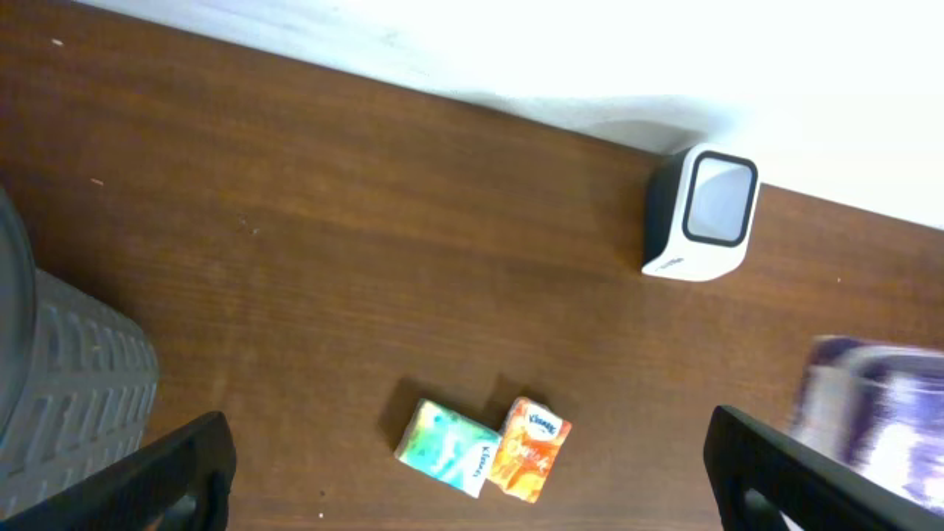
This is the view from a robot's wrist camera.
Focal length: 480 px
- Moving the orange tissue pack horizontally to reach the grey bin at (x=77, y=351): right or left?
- left
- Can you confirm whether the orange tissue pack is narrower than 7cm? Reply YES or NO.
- YES
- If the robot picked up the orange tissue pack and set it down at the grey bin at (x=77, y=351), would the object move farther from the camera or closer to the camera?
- closer
